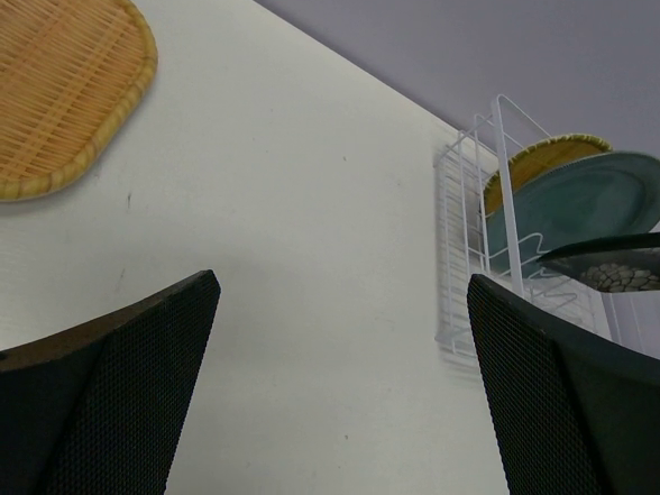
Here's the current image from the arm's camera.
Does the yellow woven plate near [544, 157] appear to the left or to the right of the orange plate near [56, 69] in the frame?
Right
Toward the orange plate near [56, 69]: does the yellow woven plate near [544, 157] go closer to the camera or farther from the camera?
Closer
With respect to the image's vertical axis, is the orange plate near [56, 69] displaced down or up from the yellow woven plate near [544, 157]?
Up
